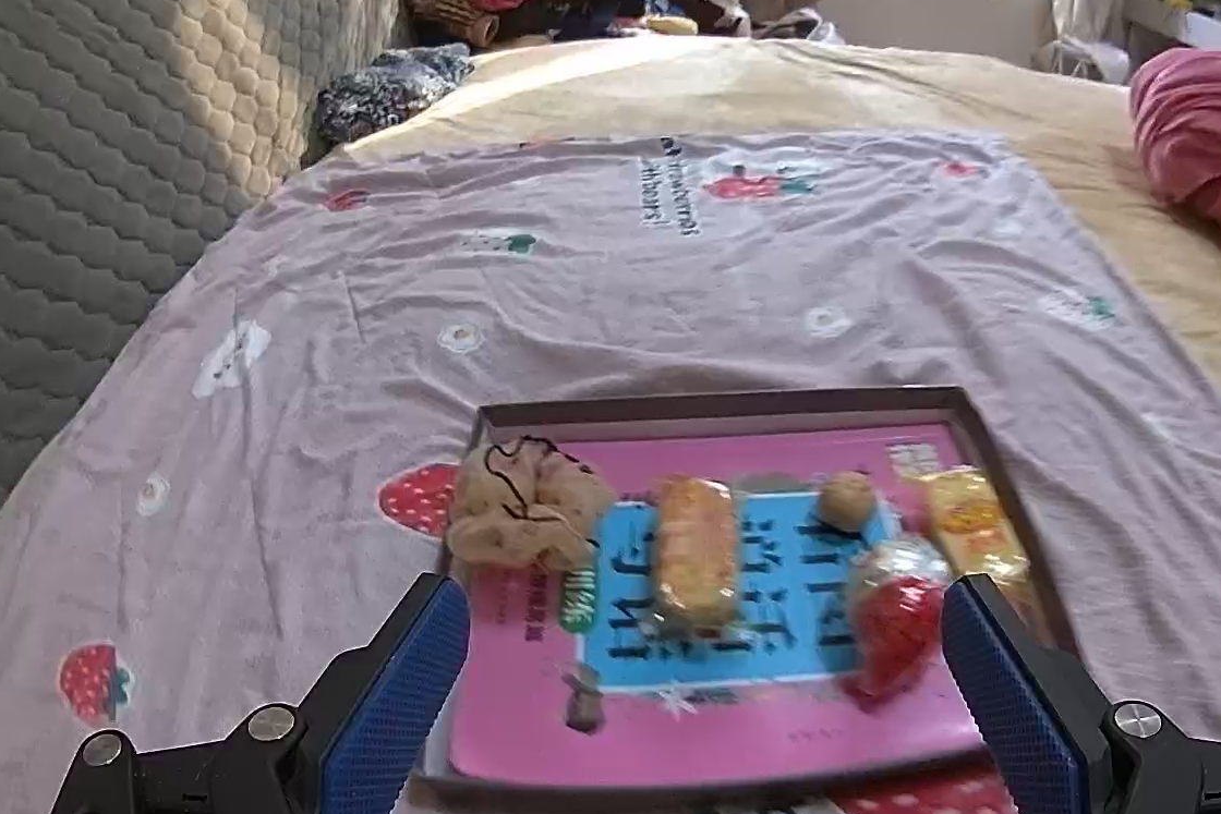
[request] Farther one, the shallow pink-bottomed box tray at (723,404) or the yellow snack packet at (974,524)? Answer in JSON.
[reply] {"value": "shallow pink-bottomed box tray"}
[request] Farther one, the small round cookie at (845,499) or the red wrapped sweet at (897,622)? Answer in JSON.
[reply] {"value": "small round cookie"}
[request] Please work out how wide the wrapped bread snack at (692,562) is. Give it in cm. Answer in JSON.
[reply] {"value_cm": 4.2}
